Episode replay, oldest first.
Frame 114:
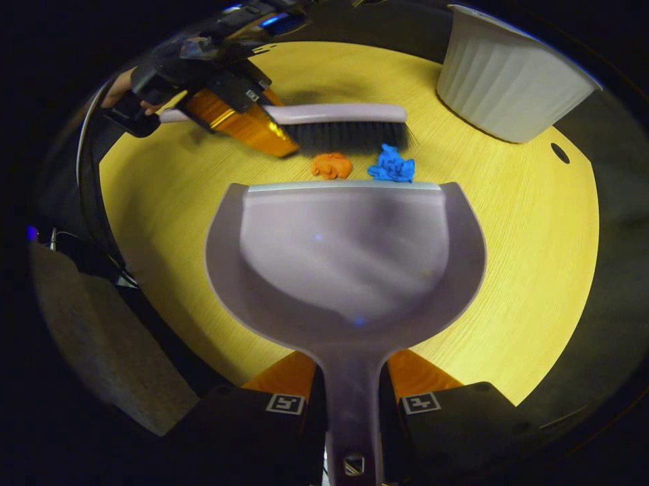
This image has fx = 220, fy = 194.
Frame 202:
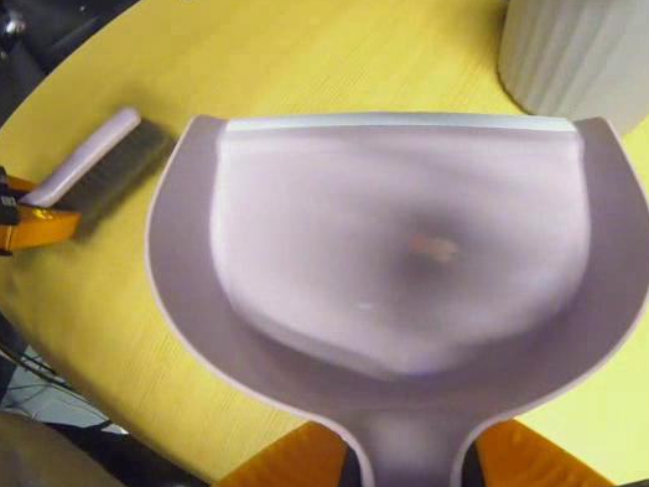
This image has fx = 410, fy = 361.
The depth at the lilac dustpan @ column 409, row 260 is sixteen centimetres.
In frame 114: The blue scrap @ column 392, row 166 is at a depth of eighteen centimetres.
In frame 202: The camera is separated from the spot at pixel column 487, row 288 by fifteen centimetres.
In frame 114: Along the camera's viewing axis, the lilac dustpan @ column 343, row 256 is seventeen centimetres out.
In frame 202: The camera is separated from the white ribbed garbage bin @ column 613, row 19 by eighteen centimetres.
